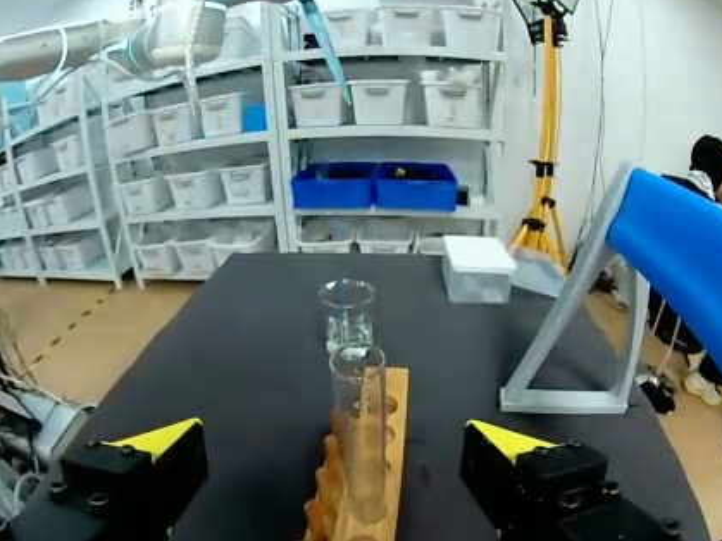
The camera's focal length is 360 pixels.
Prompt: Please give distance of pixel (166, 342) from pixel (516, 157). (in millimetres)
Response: roughly 2265 mm

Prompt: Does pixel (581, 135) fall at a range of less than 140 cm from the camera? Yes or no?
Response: no

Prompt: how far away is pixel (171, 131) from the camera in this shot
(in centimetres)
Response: roughly 182.0 cm

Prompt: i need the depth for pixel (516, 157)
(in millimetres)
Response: roughly 2133 mm

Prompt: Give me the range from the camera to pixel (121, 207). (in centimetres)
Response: roughly 201.8 cm

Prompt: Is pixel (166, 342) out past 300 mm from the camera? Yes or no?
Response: yes

